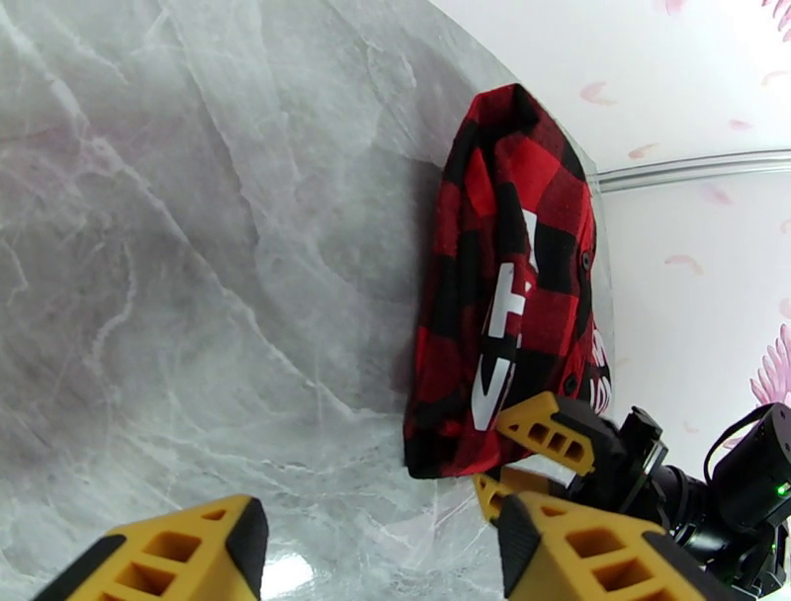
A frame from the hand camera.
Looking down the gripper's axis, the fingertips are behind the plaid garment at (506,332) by 11 cm.
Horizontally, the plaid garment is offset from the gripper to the right.
